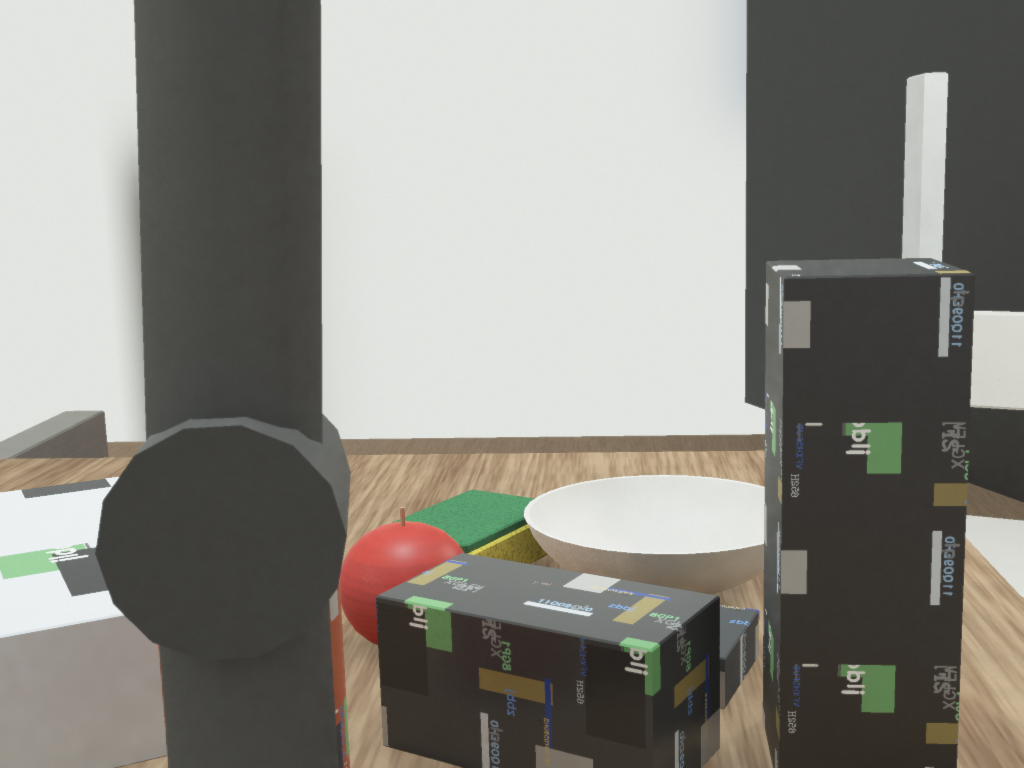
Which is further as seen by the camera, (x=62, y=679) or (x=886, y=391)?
(x=62, y=679)

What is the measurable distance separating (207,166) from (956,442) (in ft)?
0.983

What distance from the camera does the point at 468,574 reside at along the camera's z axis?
1.855 ft

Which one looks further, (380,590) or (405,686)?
(380,590)

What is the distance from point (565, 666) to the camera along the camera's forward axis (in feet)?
1.625

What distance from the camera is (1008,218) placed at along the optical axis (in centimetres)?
401.4

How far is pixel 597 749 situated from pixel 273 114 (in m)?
0.295

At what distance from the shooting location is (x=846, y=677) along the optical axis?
0.489m

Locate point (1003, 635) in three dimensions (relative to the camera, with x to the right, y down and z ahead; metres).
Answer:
(0.261, 0.133, 0.660)

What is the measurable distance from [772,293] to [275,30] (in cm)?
26.3

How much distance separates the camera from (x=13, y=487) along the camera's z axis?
1.032 metres

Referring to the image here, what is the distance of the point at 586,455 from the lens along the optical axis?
108.4cm

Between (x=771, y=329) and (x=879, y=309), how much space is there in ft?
0.193

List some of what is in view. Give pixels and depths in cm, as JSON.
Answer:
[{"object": "box", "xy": [865, 510], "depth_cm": 47.6}]

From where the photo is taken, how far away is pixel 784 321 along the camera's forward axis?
46.6 cm

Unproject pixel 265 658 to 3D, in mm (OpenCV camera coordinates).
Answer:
(-66, 74, 334)

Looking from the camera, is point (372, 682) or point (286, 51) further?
point (372, 682)

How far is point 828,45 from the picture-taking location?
491.0 cm
